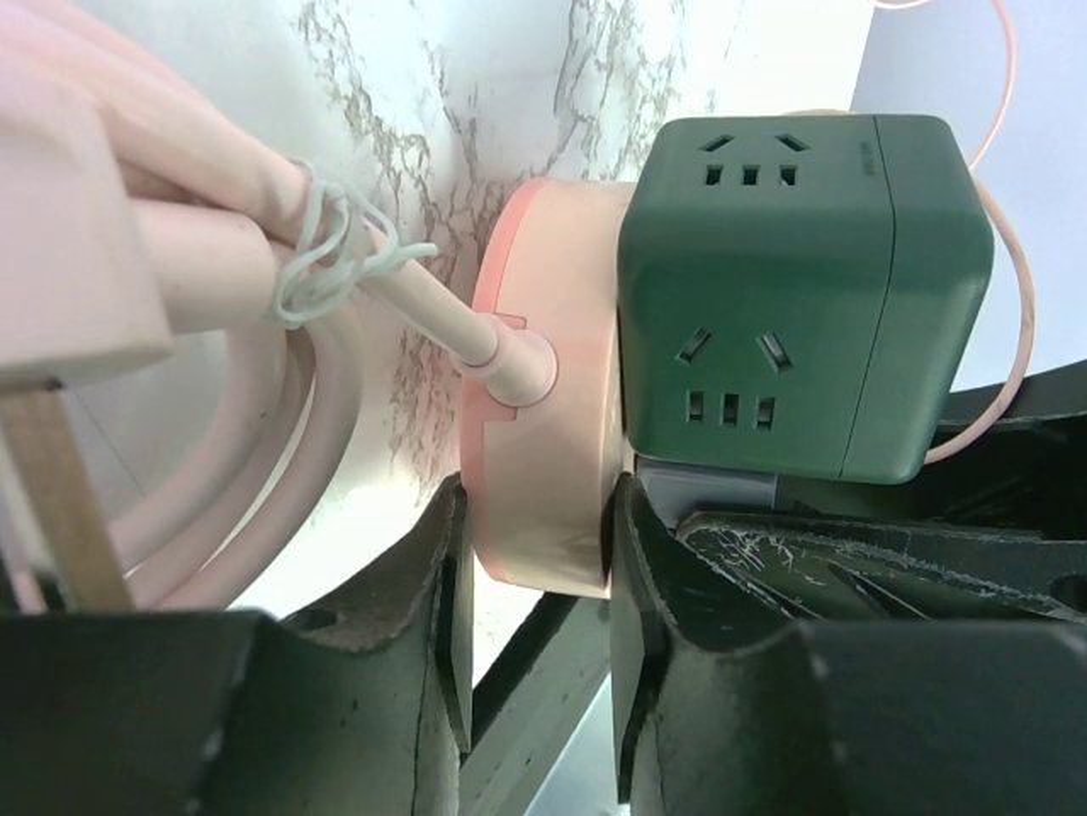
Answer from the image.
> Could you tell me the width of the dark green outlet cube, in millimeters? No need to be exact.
56 millimetres
